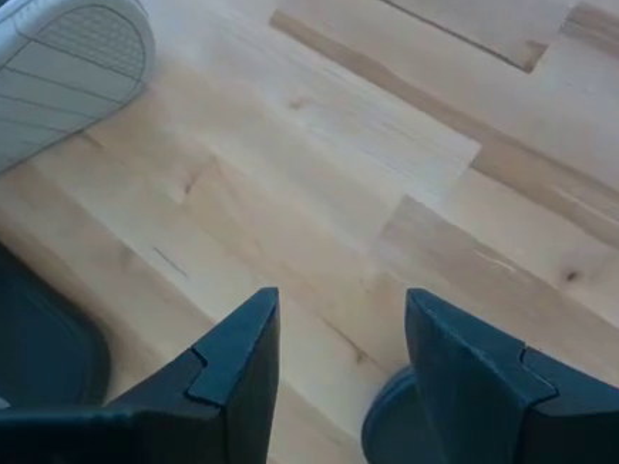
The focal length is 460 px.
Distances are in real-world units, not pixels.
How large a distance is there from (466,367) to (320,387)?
0.693 feet

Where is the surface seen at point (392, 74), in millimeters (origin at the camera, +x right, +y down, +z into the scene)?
(48, -91, 266)

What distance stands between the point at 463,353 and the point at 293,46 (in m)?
0.25

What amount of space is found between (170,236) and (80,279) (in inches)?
3.33

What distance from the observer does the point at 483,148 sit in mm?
248

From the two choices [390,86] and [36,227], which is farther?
[36,227]

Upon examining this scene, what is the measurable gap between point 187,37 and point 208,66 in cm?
2.8

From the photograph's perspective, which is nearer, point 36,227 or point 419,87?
point 419,87

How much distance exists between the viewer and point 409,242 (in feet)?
0.85

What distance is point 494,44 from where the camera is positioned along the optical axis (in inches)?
9.75

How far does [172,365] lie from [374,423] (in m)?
0.20

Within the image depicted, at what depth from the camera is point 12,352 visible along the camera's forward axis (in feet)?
1.06

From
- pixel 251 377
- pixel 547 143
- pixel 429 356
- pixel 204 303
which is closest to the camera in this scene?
pixel 251 377

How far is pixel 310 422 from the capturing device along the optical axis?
27.6 centimetres

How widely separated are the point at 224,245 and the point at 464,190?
0.495ft

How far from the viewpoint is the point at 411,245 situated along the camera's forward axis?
0.851 ft

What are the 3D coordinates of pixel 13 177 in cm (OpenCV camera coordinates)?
(-23.6, -4.4, 36.6)

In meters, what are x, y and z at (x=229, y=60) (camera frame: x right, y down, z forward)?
(-0.052, -0.112, 0.302)

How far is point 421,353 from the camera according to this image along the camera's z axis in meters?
0.10

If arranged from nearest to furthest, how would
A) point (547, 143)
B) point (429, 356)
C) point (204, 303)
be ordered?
point (429, 356), point (547, 143), point (204, 303)

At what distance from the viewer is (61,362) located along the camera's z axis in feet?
1.02

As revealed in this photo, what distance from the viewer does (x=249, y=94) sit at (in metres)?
0.30

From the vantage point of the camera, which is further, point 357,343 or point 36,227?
point 36,227
